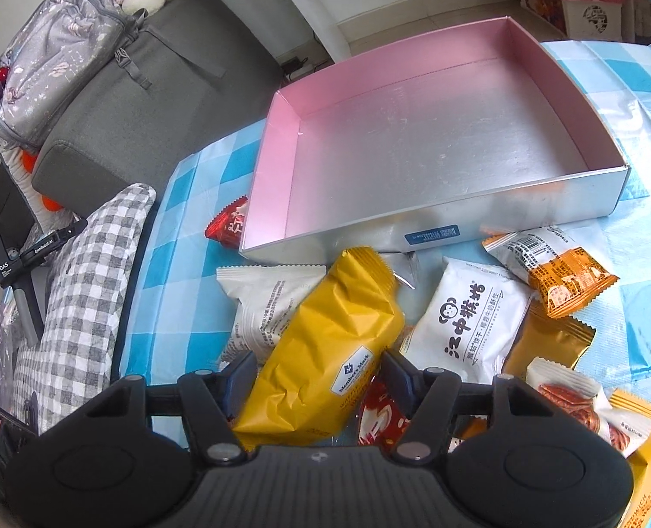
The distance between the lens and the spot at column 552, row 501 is 0.033 m.
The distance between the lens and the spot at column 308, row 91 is 0.301 m.
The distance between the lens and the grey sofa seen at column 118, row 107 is 0.404 m.
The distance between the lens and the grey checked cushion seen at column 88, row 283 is 0.322 m.
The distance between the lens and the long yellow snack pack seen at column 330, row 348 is 0.119 m.
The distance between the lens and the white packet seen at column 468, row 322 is 0.146 m.
